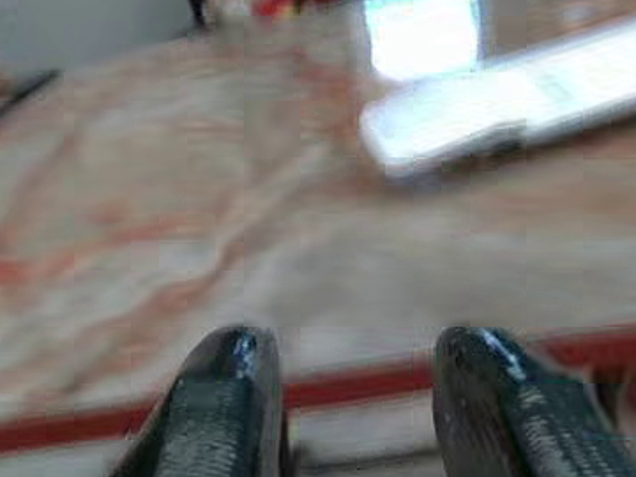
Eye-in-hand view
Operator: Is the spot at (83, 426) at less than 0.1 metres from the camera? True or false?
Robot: False.
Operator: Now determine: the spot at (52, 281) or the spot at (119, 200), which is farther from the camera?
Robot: The spot at (119, 200).
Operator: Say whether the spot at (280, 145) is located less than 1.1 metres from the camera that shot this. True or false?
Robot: True.
